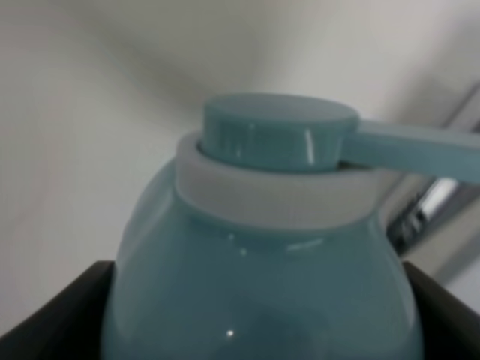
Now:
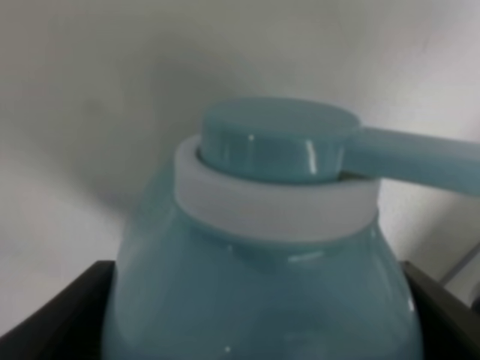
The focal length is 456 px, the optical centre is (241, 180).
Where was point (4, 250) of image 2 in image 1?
[72, 182]
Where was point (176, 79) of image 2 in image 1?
[193, 69]
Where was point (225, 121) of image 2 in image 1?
[222, 99]
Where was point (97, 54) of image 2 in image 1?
[145, 52]
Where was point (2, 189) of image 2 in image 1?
[76, 139]
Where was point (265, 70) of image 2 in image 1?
[248, 65]
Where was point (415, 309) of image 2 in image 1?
on the gripper
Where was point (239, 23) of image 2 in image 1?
[233, 36]
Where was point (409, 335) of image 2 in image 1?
on the gripper
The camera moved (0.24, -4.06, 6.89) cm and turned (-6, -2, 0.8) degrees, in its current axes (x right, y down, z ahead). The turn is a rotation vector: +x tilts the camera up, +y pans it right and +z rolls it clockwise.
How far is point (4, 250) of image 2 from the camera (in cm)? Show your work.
Same point in image 1: (72, 182)
Lens distortion: small
Without the rotation = (72, 182) rotated by (6, 2, -0.8) degrees = (89, 137)
Parallax in y = 137 - 250 = -113 px
Pixels from centre = 137 - 180 = -43 px
Depth = (focal length * move down - pixels from centre * move ahead) / parallax = (456 * (-4.06) - (-43) * 6.89) / (-113) = (-1851.36 - (-296.27)) / (-113) = -1555.09 / (-113) = 13.8 cm
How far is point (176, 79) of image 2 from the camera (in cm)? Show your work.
Same point in image 1: (193, 69)
Lens distortion: small
Without the rotation = (193, 69) rotated by (6, 2, -0.8) degrees = (206, 18)
Parallax in y = 18 - 79 = -61 px
Pixels from centre = 18 - 180 = -162 px
Depth = (focal length * move down - pixels from centre * move ahead) / parallax = (456 * (-4.06) - (-162) * 6.89) / (-61) = (-1851.36 - (-1116.18)) / (-61) = -735.18 / (-61) = 12.1 cm
